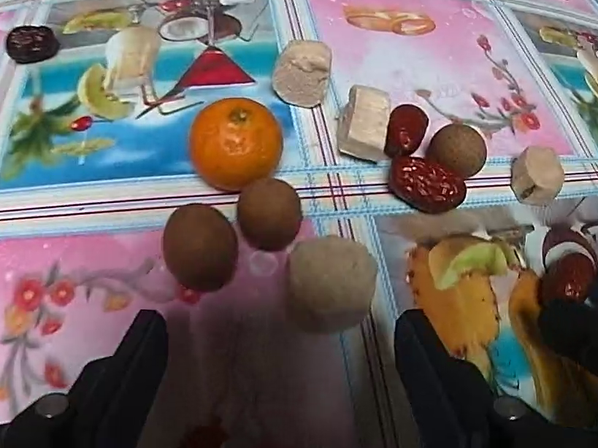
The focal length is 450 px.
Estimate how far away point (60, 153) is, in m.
0.162
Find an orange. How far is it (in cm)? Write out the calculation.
Pixel: (236, 138)
Opposite edges: (192, 163), (277, 121)
Size in the image = √((277 − 192)² + (163 − 121)²) = 95 px
Actual size ≈ 3.1 cm
Depth = focal length × actual size / size in the image = 450 × 3.1 / 95 = 14.7 cm
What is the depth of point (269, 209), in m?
0.137
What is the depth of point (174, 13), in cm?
21.2
